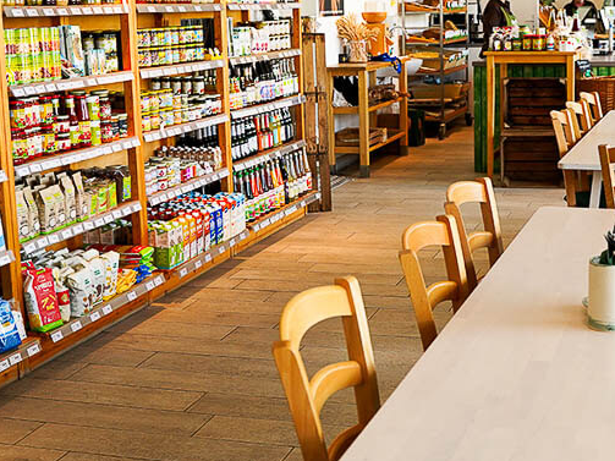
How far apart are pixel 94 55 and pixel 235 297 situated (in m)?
1.45

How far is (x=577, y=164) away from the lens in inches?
192

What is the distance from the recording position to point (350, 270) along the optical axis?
250 inches

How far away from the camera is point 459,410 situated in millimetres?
1974

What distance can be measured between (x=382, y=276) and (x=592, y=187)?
1.52 meters

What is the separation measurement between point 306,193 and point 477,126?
2.29 metres

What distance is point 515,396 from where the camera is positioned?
2.02 metres

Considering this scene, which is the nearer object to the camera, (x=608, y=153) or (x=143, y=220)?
(x=608, y=153)

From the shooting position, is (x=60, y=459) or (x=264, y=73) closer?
(x=60, y=459)

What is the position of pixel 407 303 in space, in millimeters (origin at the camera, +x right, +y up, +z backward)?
(509, -372, -5653)

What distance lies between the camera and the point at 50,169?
5332 millimetres

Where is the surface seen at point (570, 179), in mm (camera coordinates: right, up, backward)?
(1217, 238, -5123)

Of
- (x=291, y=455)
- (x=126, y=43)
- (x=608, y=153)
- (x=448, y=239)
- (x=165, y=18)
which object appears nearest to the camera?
(x=448, y=239)

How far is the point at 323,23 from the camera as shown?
32.8 ft

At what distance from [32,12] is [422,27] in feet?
30.3

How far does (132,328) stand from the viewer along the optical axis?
17.8ft

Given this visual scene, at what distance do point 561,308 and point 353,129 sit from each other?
822 cm

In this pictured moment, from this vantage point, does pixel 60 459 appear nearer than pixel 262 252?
Yes

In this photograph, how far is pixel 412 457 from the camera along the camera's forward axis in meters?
1.78

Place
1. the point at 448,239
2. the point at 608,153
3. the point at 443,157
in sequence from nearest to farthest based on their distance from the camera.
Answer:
the point at 448,239
the point at 608,153
the point at 443,157

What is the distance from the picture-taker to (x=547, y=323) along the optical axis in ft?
8.09

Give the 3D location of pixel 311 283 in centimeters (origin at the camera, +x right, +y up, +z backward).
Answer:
(2, -29, -611)

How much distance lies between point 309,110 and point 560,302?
5.40 meters
